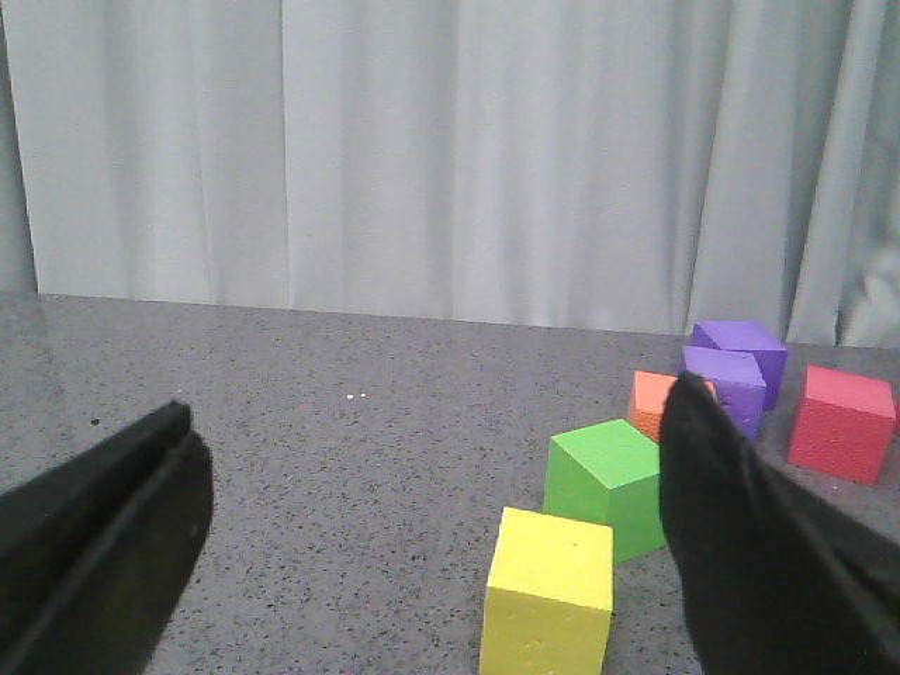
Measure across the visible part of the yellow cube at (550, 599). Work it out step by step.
Real size ≈ 5.9 cm
Edges: (486, 589), (612, 609)
Size in pixels = sqrt((612 - 486)^2 + (609 - 589)^2) = 128 px
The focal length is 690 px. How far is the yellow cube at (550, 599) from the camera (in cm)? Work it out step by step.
Depth = focal length * real size / size in pixels = 690 * 5.9 / 128 = 31.8 cm
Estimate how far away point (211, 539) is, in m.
0.44
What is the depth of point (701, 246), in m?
0.72
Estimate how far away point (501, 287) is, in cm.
76.5
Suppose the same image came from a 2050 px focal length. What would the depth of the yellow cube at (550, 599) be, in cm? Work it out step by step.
Depth = focal length * real size / size in pixels = 2050 * 5.9 / 128 = 94.5 cm
